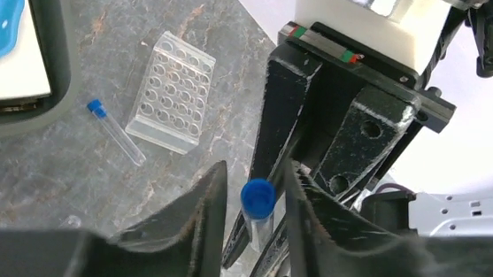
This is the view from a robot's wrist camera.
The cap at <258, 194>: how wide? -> About 12 millimeters
